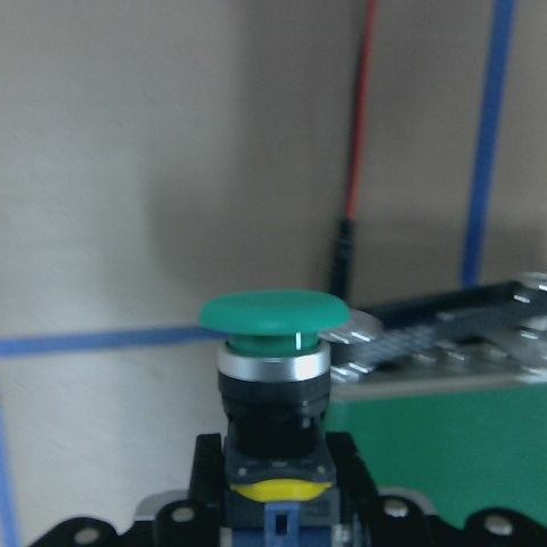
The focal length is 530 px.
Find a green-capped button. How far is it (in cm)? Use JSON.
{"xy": [277, 324], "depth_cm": 13.7}
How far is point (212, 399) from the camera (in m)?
0.274
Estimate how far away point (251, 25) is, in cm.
22.0
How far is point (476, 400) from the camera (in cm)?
20.5
